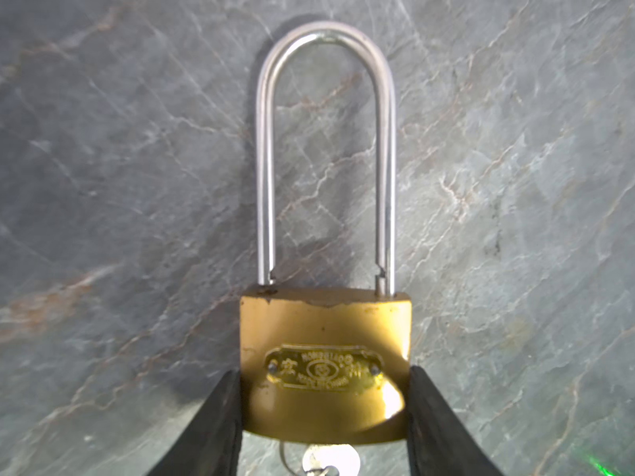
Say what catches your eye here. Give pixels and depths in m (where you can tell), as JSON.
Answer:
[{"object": "silver key", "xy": [330, 459]}, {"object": "brass padlock", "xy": [324, 329], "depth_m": 0.082}, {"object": "long steel shackle", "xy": [326, 37], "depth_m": 0.092}]

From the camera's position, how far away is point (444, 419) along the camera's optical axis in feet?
0.230

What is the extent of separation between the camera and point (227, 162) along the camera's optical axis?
9.0 cm

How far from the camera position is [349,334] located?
0.270ft

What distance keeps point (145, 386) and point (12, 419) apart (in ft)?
0.120

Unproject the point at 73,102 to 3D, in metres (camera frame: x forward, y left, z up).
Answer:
(0.076, 0.069, 0.036)

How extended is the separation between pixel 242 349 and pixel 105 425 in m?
0.055

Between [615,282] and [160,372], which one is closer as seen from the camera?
[160,372]

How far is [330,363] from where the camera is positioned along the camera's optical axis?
0.269ft

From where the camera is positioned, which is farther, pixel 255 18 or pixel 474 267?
pixel 474 267

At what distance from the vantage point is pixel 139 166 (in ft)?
0.272

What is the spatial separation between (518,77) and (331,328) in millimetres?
133

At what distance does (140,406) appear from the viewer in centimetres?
9.5

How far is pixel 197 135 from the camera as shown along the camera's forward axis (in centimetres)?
8.6

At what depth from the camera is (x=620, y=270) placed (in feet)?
0.550

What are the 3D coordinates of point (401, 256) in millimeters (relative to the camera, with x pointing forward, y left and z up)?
(117, -37, -8)

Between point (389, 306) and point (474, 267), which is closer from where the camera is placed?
point (389, 306)

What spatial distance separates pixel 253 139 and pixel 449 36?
89mm
